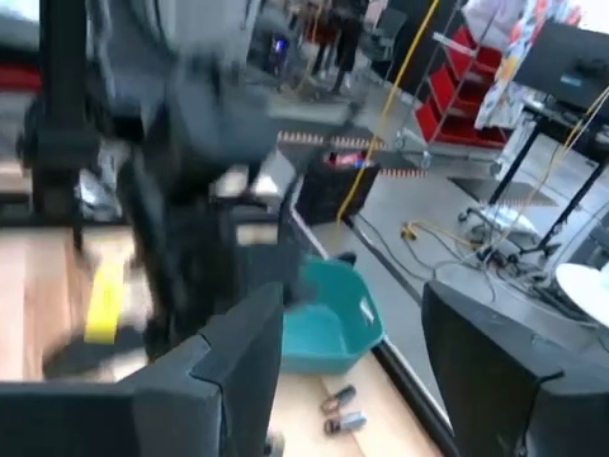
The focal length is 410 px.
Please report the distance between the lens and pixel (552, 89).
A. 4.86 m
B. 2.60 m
B

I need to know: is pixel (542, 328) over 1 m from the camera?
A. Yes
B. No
A

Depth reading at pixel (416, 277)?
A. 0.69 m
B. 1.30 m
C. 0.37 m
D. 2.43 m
D

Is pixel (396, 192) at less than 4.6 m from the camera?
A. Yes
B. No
A

